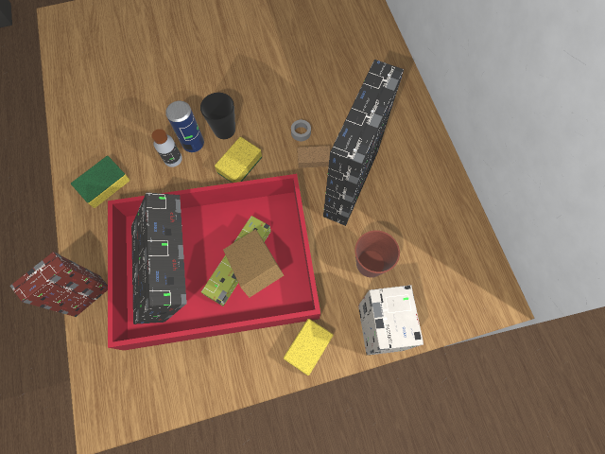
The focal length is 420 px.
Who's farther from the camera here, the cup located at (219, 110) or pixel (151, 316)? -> The more distant is the cup located at (219, 110).
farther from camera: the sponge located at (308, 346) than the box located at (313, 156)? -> no
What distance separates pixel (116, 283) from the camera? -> About 84.5 cm.
